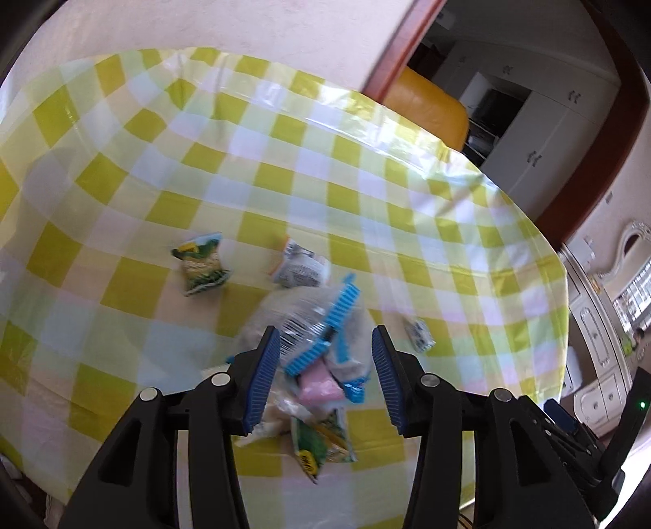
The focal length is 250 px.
**Question:** Seen from the camera, which is farther off, the small white candy at pixel <419, 333> or the checked tablecloth at pixel <366, 203>? Format: JSON
**Answer:** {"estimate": "checked tablecloth"}

**Question:** depth from camera for the pink packet at pixel <320, 386>
(in centimeters) Roughly is fine. Format: JSON
**Answer:** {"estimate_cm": 16}

**Question:** Q: distance between the pink packet at pixel <320, 386> and the separate green packet at pixel <202, 268>? (in centimeters) Roughly is fine. Format: JSON
**Answer:** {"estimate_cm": 14}

